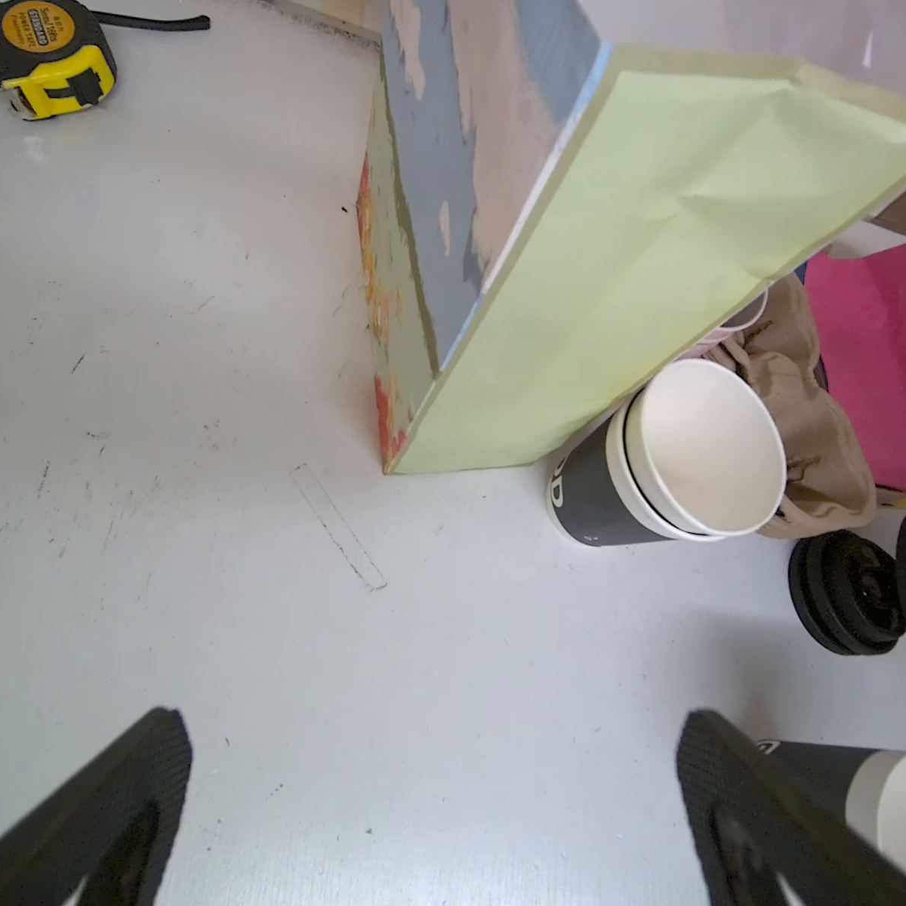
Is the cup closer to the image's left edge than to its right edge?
no

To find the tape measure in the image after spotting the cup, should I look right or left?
left

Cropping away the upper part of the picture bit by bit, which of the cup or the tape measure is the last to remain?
the cup

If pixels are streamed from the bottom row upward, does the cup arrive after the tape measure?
no

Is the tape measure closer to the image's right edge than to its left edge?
no

